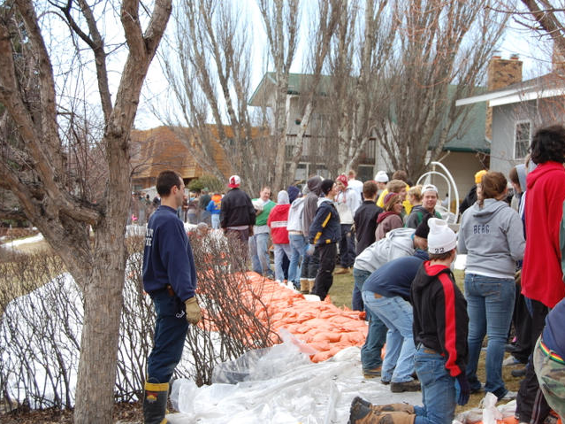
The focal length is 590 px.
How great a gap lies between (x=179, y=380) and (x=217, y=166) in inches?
736

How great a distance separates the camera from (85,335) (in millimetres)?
4280

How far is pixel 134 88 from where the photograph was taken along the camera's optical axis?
406 cm

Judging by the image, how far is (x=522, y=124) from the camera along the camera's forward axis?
16.2 m

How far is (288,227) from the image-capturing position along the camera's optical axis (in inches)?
402

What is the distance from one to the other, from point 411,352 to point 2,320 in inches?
148

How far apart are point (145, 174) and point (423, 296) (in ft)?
27.8

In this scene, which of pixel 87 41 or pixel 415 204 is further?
pixel 415 204

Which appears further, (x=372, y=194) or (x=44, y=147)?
(x=372, y=194)

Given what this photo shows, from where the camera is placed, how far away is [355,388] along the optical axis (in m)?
5.09

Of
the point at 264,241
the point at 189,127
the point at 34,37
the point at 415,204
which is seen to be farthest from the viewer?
the point at 189,127

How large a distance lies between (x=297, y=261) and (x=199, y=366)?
16.4ft

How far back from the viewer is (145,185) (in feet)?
130

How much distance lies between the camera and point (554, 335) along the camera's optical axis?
2.49m

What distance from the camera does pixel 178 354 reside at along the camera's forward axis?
4.50 metres

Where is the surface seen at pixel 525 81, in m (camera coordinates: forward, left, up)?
(14.79, -6.10, 3.26)

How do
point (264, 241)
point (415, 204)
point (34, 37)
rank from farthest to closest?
point (264, 241) → point (415, 204) → point (34, 37)

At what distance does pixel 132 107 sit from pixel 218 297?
7.81 ft

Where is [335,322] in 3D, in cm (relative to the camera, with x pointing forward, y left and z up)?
(698, -63, -131)

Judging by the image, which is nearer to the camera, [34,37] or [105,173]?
[34,37]

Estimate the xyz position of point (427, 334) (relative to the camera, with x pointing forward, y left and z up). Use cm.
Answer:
(374, -92, -77)

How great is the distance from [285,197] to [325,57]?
11900mm

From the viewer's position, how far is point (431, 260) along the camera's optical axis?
3.92 metres
